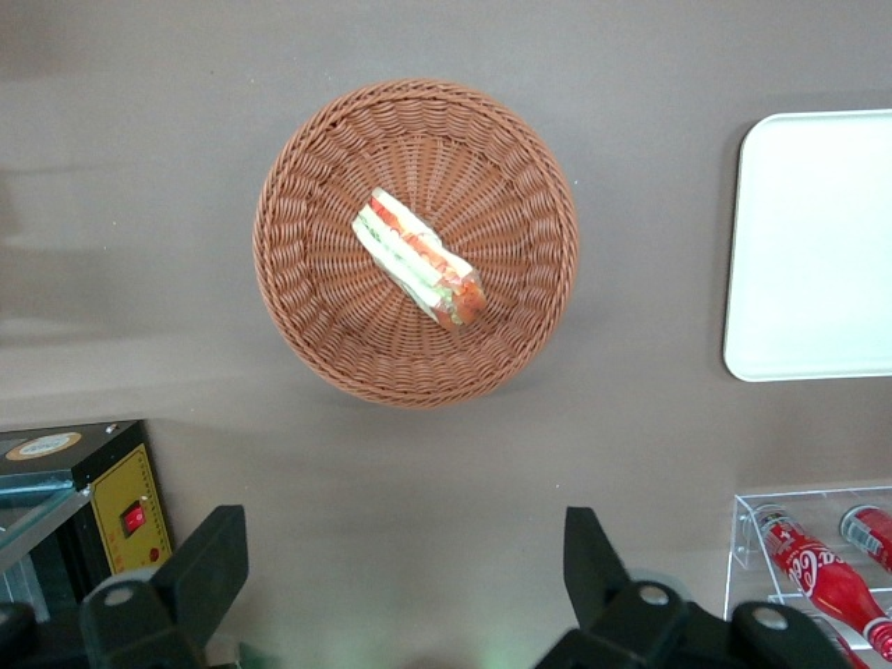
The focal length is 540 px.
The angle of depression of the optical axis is 77°.
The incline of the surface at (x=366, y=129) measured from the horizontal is 55°.
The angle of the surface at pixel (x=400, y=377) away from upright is 29°.
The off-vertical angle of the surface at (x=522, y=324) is 31°.
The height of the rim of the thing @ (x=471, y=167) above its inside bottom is 4.8 cm.
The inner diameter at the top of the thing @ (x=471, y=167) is 27.3 cm.
